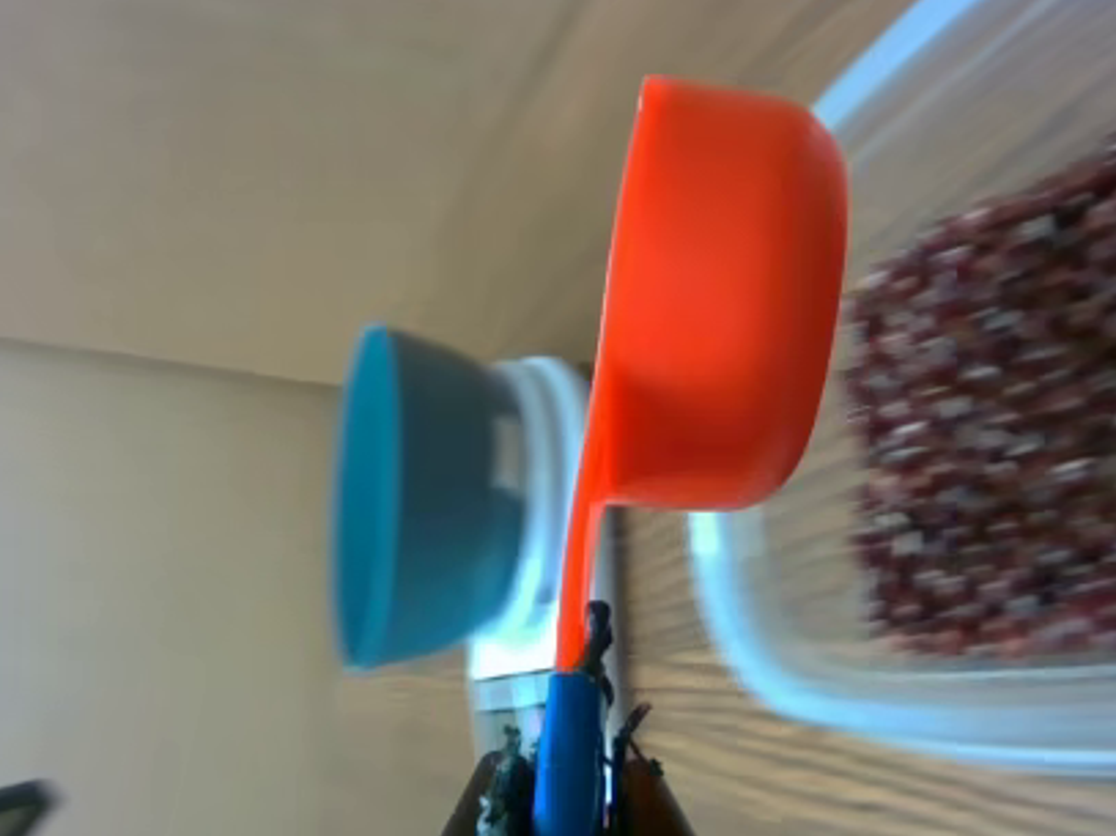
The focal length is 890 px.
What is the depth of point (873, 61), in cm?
15.5
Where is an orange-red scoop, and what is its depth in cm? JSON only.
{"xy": [725, 275], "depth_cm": 11.0}
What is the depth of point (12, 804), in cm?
43.4
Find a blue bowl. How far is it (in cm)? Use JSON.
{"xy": [426, 544], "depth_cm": 36.6}
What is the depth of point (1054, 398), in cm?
16.7
